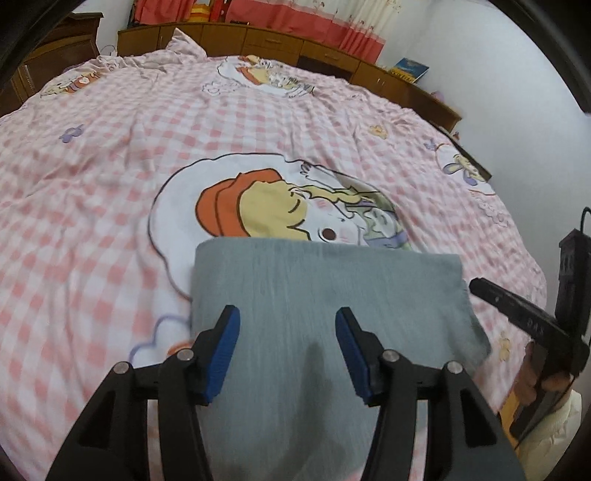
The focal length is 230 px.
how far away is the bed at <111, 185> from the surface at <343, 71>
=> 235.9 cm
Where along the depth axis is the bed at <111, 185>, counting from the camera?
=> 21.1 cm
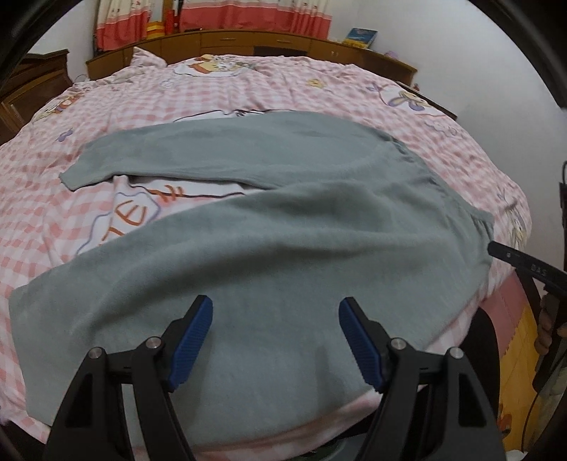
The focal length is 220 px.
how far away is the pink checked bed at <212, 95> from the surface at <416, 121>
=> 54.3 cm
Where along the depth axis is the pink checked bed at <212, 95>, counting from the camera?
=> 38.8 cm
